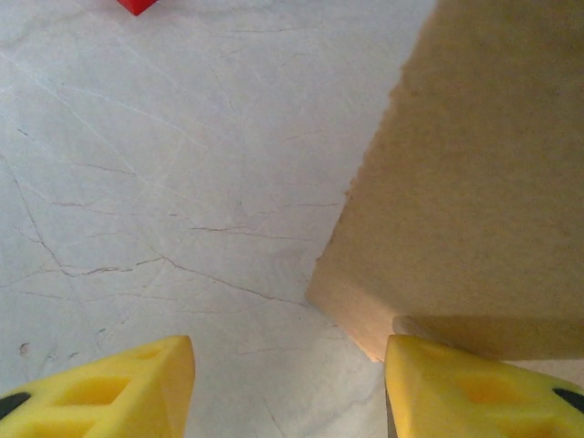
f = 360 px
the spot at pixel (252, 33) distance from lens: 171 mm
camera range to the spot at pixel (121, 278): 135 mm
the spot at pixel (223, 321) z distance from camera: 137 mm
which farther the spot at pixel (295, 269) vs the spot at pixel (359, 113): The spot at pixel (359, 113)
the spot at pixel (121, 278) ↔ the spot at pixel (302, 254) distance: 71 mm
